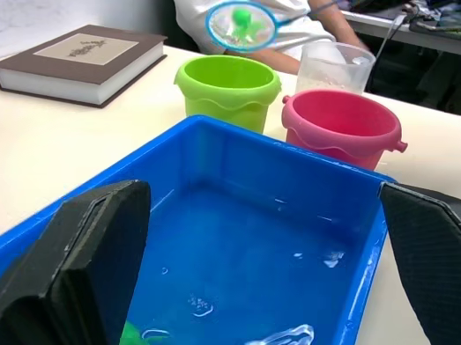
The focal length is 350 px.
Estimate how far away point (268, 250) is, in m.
0.285
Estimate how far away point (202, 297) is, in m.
0.241
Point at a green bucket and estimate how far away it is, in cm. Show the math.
Pixel: (218, 92)
Edges: (176, 77), (273, 100)
Apparent size = √((273 − 176)² + (100 − 77)²) = 100 px
Real size ≈ 10.0 cm
Depth = focal length × real size / apparent size = 350 × 10.0 / 100 = 35.0 cm
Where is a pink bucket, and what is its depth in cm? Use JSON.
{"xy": [345, 127], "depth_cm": 37.3}
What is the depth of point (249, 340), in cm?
21.5
